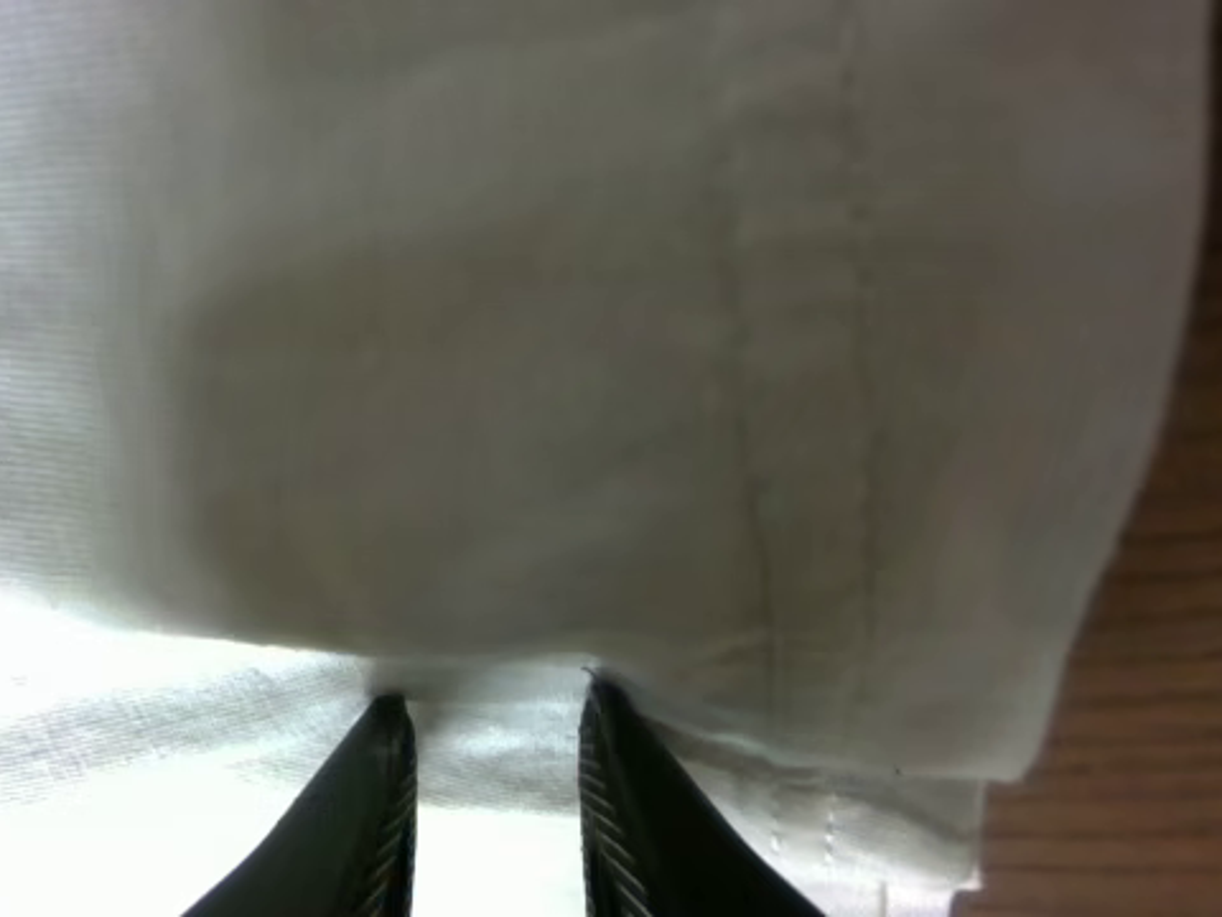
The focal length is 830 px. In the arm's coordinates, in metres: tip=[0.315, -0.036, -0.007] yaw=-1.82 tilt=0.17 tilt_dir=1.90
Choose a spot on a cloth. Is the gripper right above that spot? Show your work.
Cloth: pixel (660, 441)
Spot straight below the gripper: (491, 748)
Error right in the image ≈ 0.015 m
Error up in the image ≈ 0.044 m
Image right, in the arm's axes = (cos(yaw), sin(yaw)) = (cos(-1.82), sin(-1.82)) = (-0.247, -0.969)
Image up, in the arm's axes = (-sin(yaw), cos(yaw)) = (0.969, -0.247)
Move = error right * image right + error up * image up = 0.015 * (-0.247, -0.969) + 0.044 * (0.969, -0.247) = (0.039, -0.025) m
Target = tip + move = (0.315, -0.036) + (0.039, -0.025) = (0.354, -0.061) m
Length of the move = sqrt(0.039^2 + (-0.025)^2) = 0.046 m
Lined up (within 0.02 m)? 0.046 >= 0.02, so no
